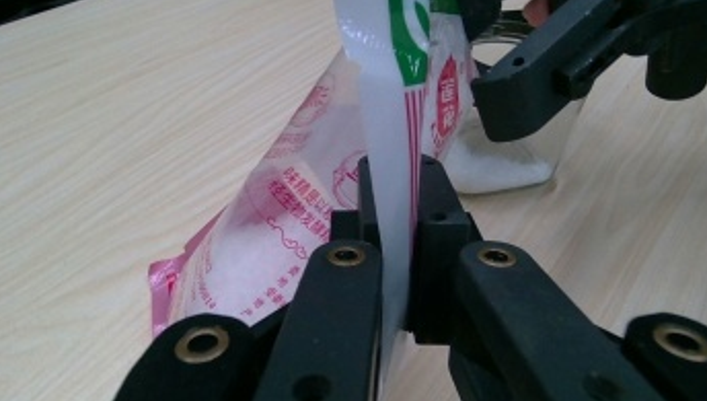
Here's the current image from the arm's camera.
what depth is the white sealed strip at (x=385, y=128) at
Answer:
7.5 cm
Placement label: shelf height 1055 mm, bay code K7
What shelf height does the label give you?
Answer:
1055 mm
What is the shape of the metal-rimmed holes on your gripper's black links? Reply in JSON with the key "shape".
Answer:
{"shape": "round"}
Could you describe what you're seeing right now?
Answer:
My black gripper jaws are in front of a plastic bag with pink and red printing, with another black gripper part and a clear container of white contents behind it on a pale wood-grain table.
Distance of the spot at pixel (x=705, y=134) from the lens?
Answer:
30.2 cm
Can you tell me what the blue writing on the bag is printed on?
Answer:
The writing on the bag is pink and red, not blue, and it's printed on plastic packaging.
